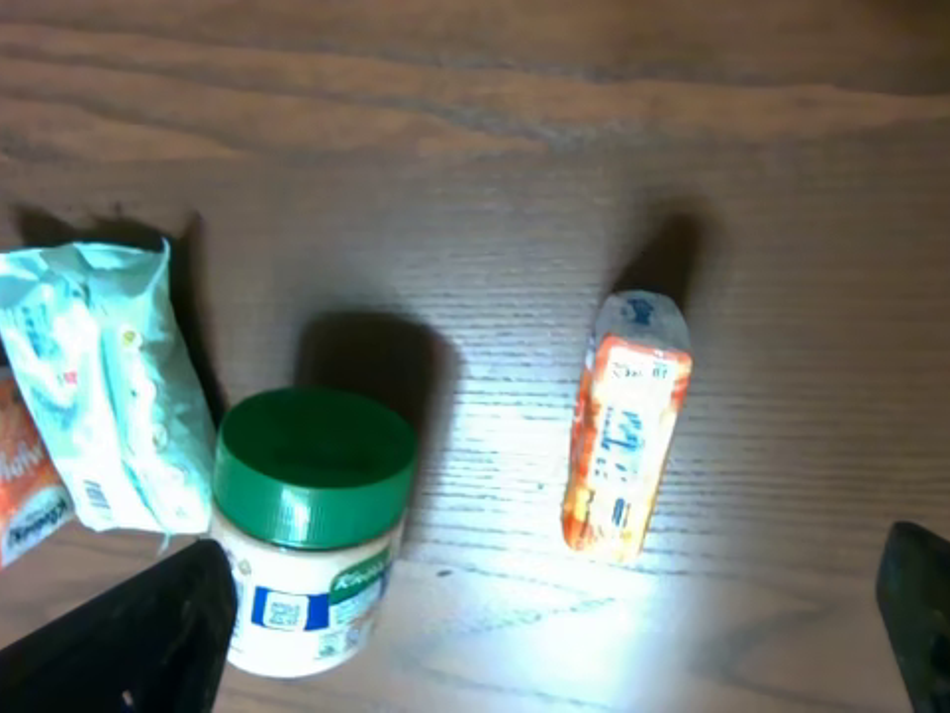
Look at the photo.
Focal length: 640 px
**How far past the fingertips, in the pointing direction, is the green packet at (76, 298)?**
0.147 metres

**Left/right offset of the green-lidded jar at (317, 448) with respect to the end effector?**
0.075 metres left

**How far is the green-lidded jar at (317, 448) from where the picture was taken?**
0.212 metres

**sideways move needed to align with the green packet at (76, 298)?**
0.171 metres left

